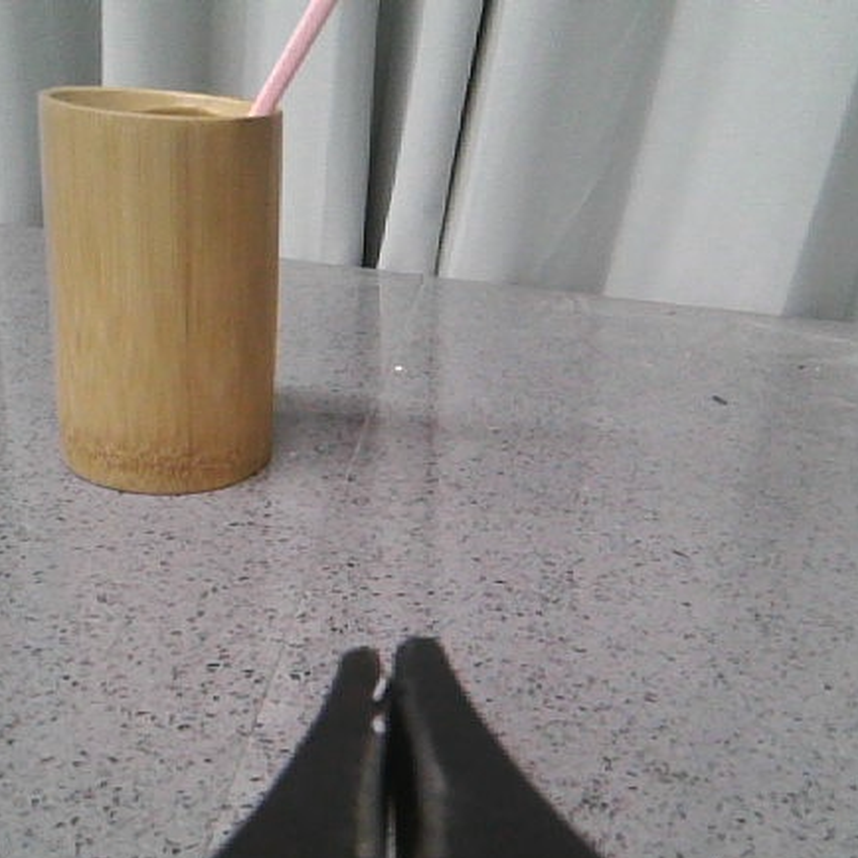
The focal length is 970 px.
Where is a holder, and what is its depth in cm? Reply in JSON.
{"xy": [165, 291], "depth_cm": 30.8}
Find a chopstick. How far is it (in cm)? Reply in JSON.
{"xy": [295, 52], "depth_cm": 31.1}
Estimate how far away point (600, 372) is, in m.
0.507
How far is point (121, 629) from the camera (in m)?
0.269
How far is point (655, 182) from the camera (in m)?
0.660
